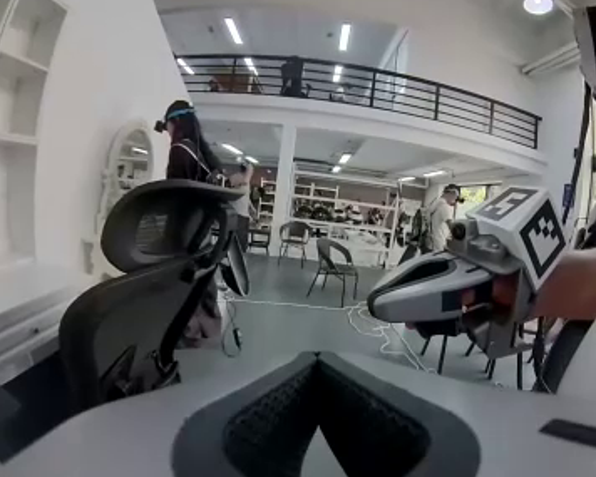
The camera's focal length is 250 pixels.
<question>Depth check: is the spot at pixel [436, 15] in front of the spot at pixel [298, 25] from the camera's point of view?
A: Yes
B: No</question>
<answer>A</answer>
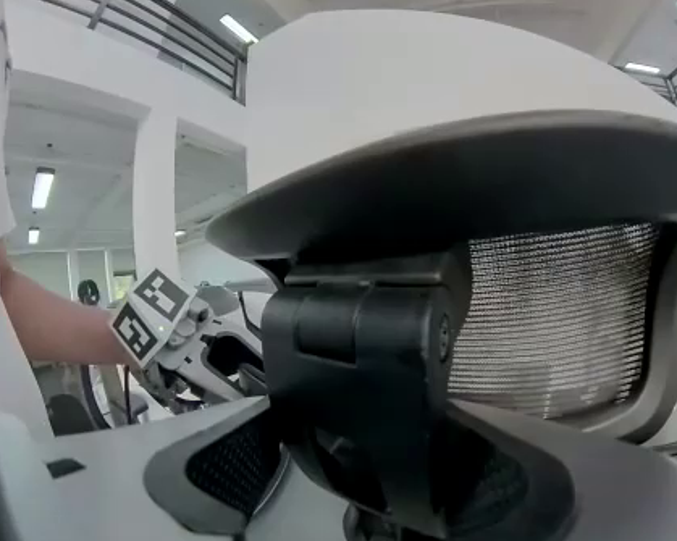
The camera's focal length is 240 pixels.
<question>Depth check: is the spot at pixel [197, 226] in front of the spot at pixel [235, 75] from the camera's point of view?
A: No
B: Yes</question>
<answer>A</answer>
